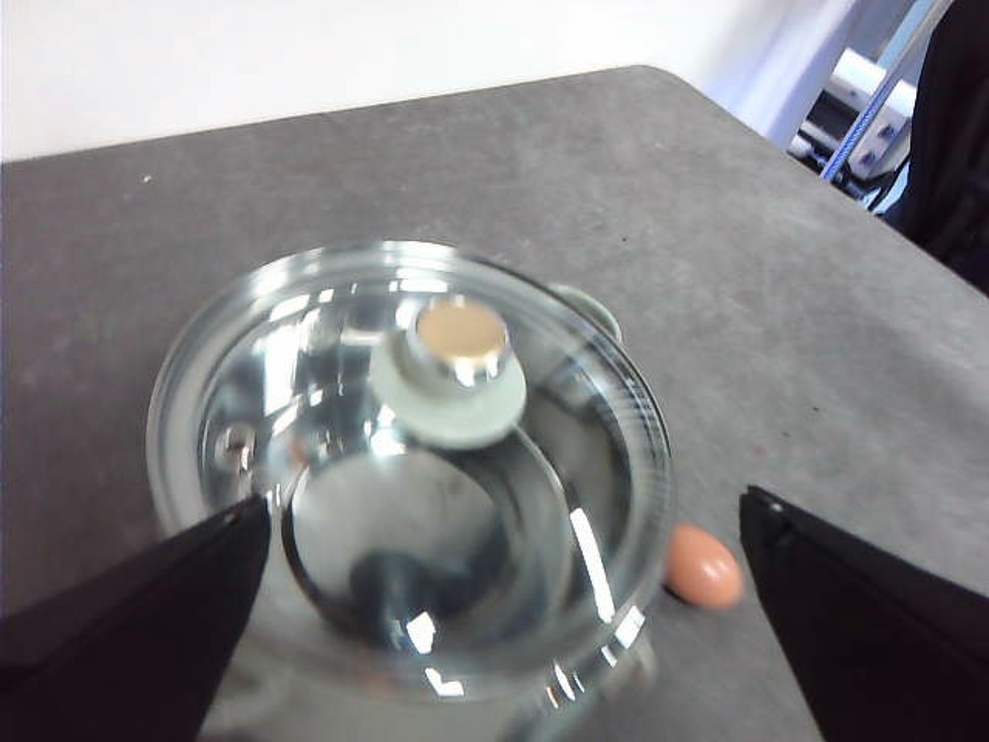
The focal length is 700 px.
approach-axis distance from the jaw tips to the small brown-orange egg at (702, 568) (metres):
0.25
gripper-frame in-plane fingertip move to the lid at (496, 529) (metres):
0.01 left, then 0.17 down
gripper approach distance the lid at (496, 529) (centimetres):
25
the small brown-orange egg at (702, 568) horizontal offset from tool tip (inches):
5 right
